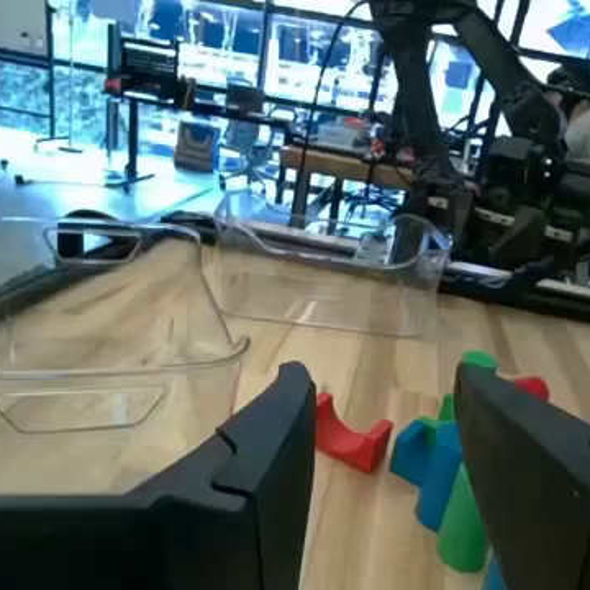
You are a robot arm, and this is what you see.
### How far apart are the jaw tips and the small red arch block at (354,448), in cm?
27.3 centimetres from the fingertips.

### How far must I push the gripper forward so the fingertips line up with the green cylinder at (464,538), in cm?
Estimated 13.4 centimetres.

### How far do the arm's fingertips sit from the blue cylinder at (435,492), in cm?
24.5 centimetres from the fingertips.

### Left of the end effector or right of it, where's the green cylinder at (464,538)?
Right, no doubt.

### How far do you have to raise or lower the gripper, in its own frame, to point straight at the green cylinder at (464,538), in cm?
Should be 16.9 centimetres down.

